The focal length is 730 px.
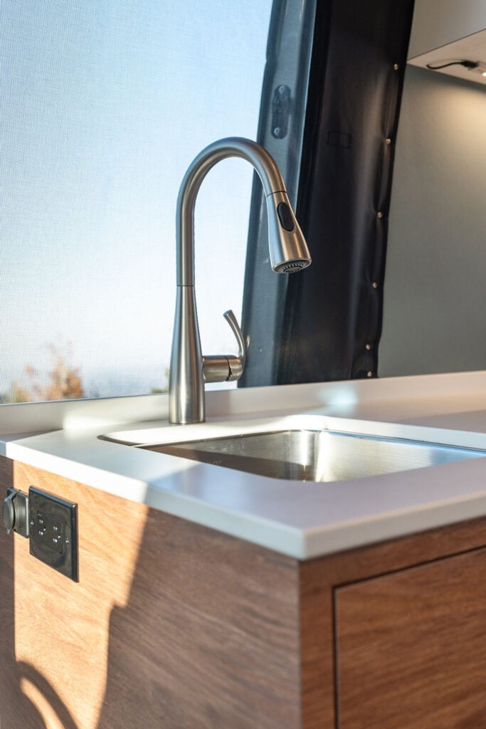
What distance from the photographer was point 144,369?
1.39m

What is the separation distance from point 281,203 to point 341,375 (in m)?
0.70

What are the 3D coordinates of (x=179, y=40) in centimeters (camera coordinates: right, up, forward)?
(-12, 63, 142)

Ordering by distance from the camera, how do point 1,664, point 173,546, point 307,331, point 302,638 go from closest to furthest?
point 302,638
point 173,546
point 1,664
point 307,331

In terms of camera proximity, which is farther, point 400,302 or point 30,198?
point 400,302

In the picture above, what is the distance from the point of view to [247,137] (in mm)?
1527

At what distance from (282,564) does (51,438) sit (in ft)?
2.00

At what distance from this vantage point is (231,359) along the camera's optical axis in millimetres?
1321

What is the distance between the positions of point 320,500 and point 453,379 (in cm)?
130

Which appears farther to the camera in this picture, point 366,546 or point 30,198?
point 30,198

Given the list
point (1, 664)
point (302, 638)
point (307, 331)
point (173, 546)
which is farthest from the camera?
point (307, 331)

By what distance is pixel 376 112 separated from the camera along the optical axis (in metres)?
1.73

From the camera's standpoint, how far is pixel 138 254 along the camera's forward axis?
138cm

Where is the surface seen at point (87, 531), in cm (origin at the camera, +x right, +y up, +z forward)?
(-19, -21, 90)

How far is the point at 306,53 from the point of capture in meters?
1.59

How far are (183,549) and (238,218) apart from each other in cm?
92

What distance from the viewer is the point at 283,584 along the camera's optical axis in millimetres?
613

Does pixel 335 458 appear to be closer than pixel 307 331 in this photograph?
Yes

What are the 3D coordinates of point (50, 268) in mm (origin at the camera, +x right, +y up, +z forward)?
(-338, 168, 1284)

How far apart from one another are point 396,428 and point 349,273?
1.97 feet

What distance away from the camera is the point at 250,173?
1529 millimetres

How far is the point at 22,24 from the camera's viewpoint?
4.08 feet

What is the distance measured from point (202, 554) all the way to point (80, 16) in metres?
1.03
